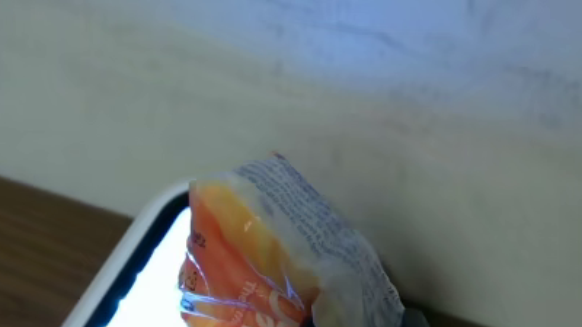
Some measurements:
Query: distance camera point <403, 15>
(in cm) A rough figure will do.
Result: 16
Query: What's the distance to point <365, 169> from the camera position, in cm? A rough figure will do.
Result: 20
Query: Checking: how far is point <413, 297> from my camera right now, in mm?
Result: 240
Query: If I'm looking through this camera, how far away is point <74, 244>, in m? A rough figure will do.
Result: 0.25
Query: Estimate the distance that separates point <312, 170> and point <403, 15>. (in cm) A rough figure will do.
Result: 8
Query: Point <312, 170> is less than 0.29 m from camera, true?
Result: yes
